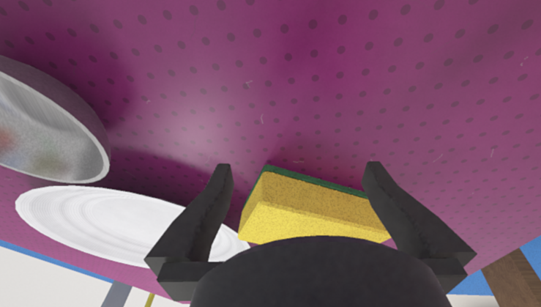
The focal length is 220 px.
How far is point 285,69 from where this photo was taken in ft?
0.366

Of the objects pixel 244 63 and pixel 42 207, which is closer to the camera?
pixel 244 63

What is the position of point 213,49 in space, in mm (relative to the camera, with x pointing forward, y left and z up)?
(108, 27, 50)

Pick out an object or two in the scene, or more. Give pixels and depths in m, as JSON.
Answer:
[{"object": "sponge", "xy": [305, 209], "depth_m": 0.151}, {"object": "bowl", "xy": [34, 123], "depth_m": 0.152}, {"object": "plate", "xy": [110, 222], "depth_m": 0.267}]

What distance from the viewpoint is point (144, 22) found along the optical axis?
0.338ft

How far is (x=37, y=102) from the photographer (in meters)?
0.140

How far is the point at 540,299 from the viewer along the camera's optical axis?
1.307 m

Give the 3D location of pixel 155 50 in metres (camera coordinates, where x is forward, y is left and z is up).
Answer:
(0.112, 0.056, 0.051)

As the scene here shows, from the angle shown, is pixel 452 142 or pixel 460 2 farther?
pixel 452 142

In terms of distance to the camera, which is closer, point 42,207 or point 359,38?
point 359,38

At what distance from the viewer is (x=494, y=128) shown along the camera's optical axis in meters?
0.124

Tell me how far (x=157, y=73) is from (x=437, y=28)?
13.6cm

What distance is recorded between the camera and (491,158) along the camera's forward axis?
14.1 centimetres

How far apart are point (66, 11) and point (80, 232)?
0.270 metres

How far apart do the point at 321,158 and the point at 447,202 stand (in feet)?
0.423

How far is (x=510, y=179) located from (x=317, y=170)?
0.145 metres

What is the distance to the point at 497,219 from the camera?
196 mm

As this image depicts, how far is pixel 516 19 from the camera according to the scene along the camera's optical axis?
85mm
